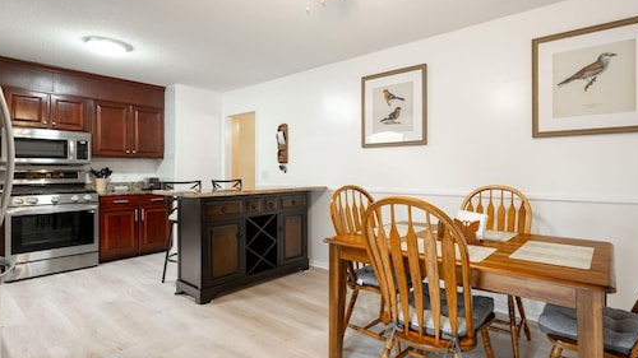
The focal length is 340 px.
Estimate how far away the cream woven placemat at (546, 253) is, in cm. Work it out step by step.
Edges: (516, 249), (592, 259)
Physical span ≈ 36.0 cm
Span in pixels = sqrt((592 - 516)^2 + (259 - 249)^2) = 77 px
Depth = focal length * physical span / span in pixels = 340 * 36.0 / 77 = 159.0 cm
